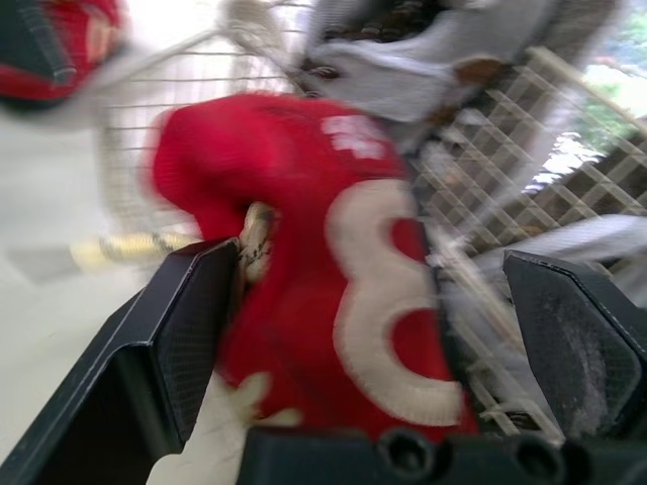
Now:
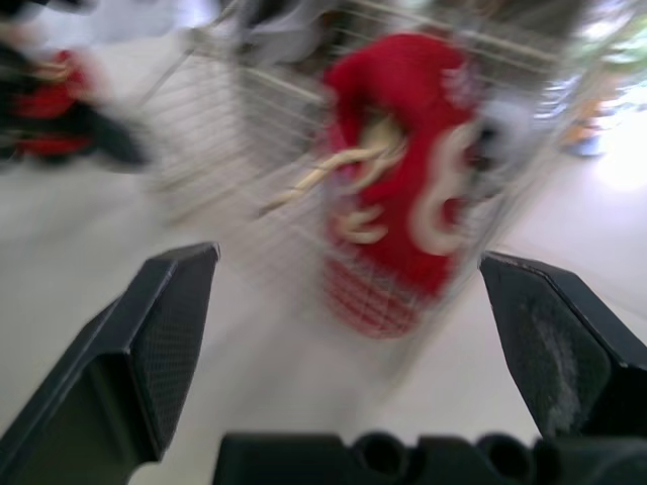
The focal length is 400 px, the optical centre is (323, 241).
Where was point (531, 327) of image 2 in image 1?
on the gripper
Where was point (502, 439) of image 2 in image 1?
on the gripper
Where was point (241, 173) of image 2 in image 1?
hidden
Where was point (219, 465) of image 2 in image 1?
on the gripper
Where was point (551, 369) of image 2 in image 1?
on the gripper
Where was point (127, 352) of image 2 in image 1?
on the gripper
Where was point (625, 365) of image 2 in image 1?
on the gripper
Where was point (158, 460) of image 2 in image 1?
on the gripper
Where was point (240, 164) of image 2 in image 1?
hidden
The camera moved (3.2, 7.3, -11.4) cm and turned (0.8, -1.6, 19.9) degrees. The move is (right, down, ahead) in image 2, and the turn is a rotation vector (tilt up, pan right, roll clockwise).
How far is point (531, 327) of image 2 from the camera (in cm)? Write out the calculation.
Same point in image 1: it moves with the camera, so can't triangulate
Depth ≈ 7.9 cm
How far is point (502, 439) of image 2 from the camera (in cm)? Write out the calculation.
Same point in image 1: it moves with the camera, so can't triangulate
Depth ≈ 5.4 cm
